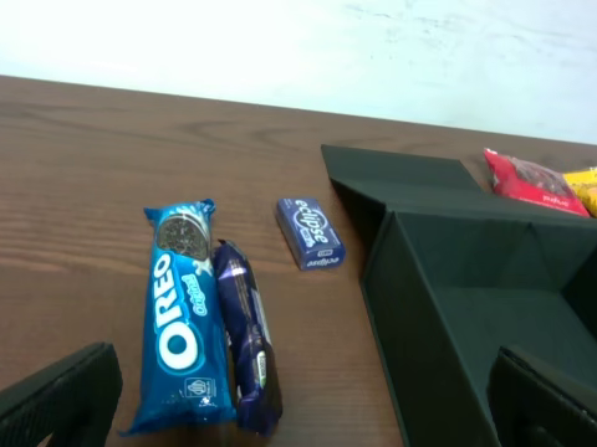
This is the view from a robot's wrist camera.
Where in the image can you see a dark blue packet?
x=243, y=335
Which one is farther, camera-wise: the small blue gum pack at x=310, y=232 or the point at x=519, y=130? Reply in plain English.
Of the pair the small blue gum pack at x=310, y=232 and the point at x=519, y=130, the one farther out is the point at x=519, y=130.
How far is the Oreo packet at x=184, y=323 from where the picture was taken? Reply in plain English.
Looking through the camera, the Oreo packet at x=184, y=323 is about 0.238 metres away.
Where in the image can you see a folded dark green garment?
I don't see any folded dark green garment in this image.
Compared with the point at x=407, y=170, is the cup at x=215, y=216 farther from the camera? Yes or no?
No cup in view, so I can't say.
